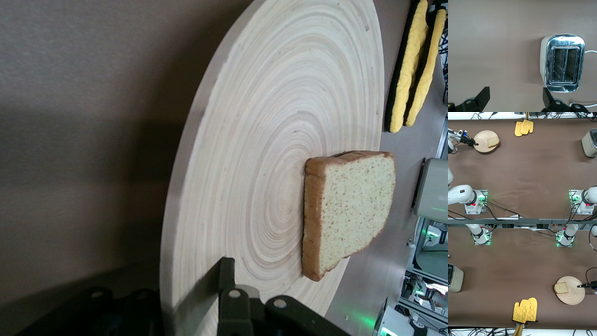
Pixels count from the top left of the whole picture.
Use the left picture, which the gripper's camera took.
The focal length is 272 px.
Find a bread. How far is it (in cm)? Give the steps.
Pixel: (351, 210)
Edge pixels: (346, 257), (351, 151)
Size in pixels = sqrt((351 - 346)^2 + (257 - 151)^2) = 106 px
Actual size: about 10.6 cm
Depth = focal length * actual size / size in pixels = 272 * 10.6 / 106 = 27.2 cm
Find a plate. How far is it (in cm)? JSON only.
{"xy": [280, 126], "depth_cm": 18.2}
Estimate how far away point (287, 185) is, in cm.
21.5
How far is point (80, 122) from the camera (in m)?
0.105
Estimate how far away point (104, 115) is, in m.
0.111
